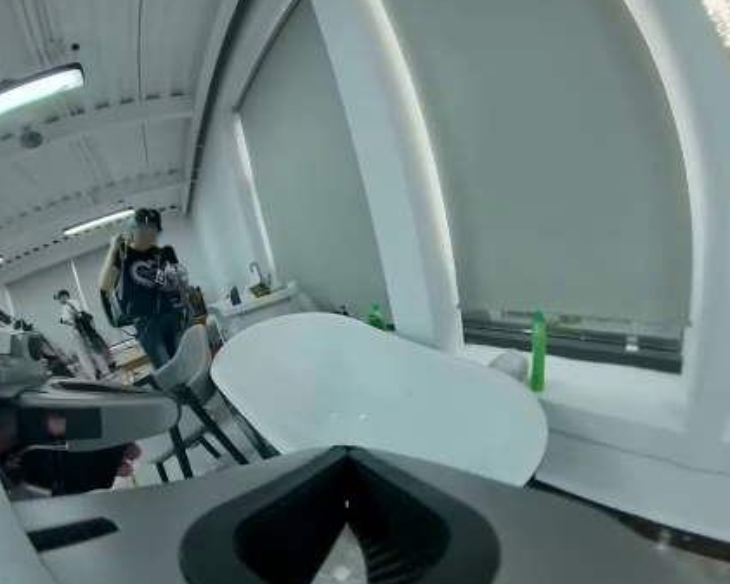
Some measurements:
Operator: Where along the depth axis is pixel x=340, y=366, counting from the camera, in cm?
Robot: 122.7
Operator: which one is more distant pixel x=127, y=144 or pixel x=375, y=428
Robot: pixel x=127, y=144
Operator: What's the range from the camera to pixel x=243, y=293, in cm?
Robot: 148.9
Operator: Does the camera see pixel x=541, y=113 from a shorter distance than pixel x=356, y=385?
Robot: yes
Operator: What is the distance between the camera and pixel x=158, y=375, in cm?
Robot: 101.1
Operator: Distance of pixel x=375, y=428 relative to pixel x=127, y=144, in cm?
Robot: 367.4
